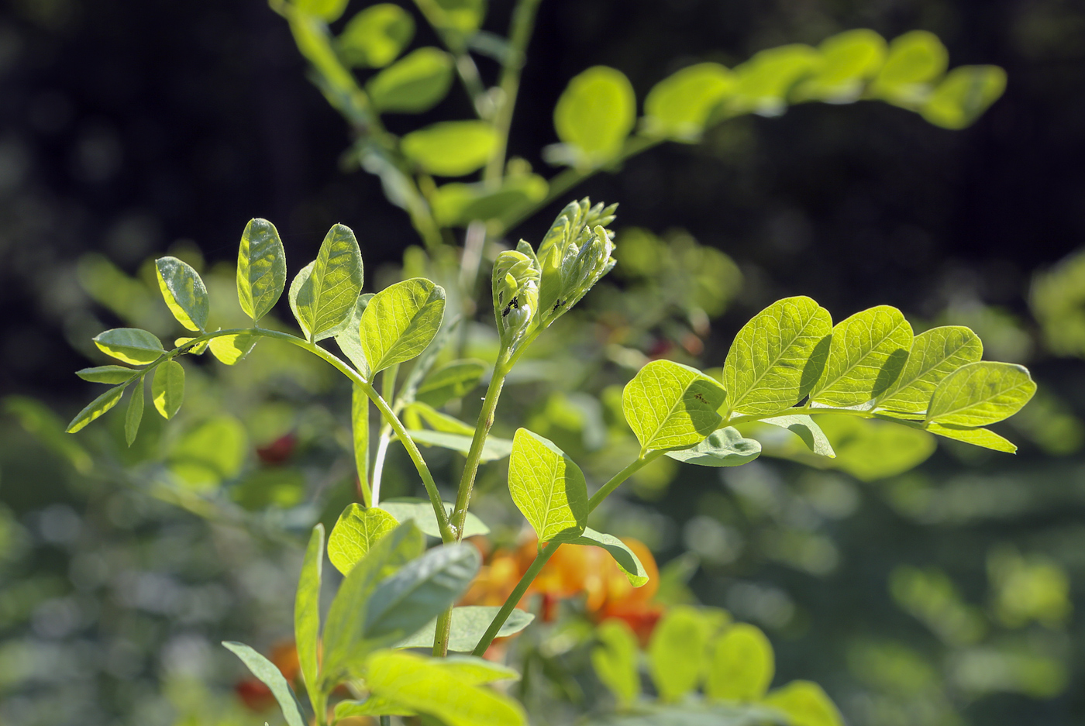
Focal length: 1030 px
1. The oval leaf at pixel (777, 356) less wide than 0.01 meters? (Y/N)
N.
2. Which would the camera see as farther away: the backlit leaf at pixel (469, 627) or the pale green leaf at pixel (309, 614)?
The backlit leaf.
